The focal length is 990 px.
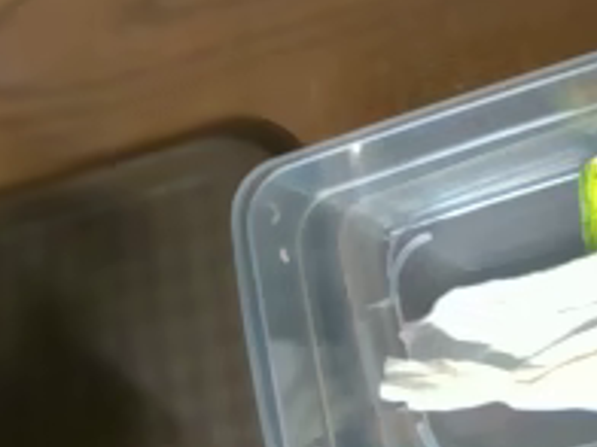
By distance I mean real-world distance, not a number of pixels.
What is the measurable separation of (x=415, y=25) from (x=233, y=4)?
3.80 inches

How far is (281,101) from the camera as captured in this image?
471mm

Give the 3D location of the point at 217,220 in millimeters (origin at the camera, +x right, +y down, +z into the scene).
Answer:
(-35, -2, 475)

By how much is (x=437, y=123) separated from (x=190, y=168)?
0.533 ft

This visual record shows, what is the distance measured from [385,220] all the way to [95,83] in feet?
0.60

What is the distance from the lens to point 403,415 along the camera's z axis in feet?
1.34

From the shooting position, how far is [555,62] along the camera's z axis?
0.42 meters

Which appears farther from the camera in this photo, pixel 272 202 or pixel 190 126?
pixel 190 126

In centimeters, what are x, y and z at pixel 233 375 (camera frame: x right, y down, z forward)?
(-2.7, 6.8, 45.9)

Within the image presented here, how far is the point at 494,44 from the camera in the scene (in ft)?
1.40

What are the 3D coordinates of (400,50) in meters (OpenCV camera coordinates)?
(0.047, -0.079, 0.448)

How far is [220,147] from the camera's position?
480 millimetres

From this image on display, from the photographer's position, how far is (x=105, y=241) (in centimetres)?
50.2

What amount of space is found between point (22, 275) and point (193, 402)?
117mm

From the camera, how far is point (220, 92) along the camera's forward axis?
0.49 m

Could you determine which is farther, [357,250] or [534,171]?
[357,250]

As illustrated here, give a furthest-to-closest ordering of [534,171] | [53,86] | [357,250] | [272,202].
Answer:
[53,86], [357,250], [534,171], [272,202]

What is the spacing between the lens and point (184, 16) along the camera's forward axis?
504 millimetres

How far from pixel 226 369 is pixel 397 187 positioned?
0.13 meters

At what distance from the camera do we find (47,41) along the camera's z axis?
540 millimetres

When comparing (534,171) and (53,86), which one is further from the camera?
(53,86)

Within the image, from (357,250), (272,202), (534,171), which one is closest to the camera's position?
(272,202)

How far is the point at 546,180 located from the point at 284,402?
138mm
